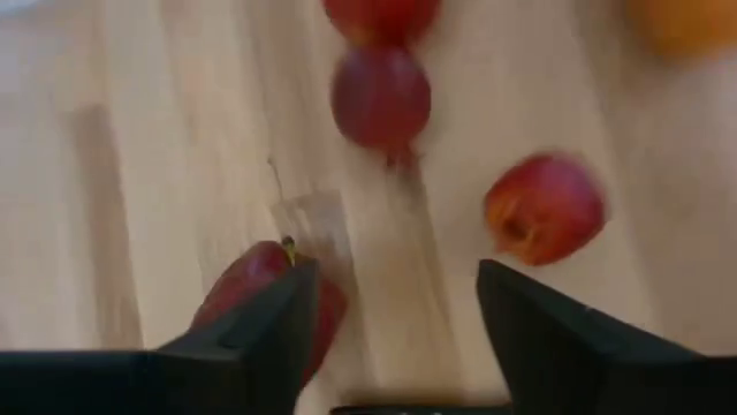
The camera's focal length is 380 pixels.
Depth-wise, along the approach, the shiny red fruit near (382, 99) lies in front of the fingers by 0.060 m.
Aiming the tool tip at the shiny red fruit near (382, 99) without moving forward requires 0.006 m to the left and 0.046 m up.
